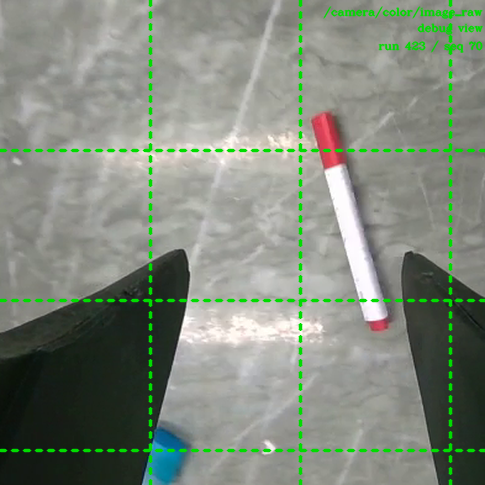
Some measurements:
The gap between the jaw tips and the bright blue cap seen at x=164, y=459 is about 0.210 meters.
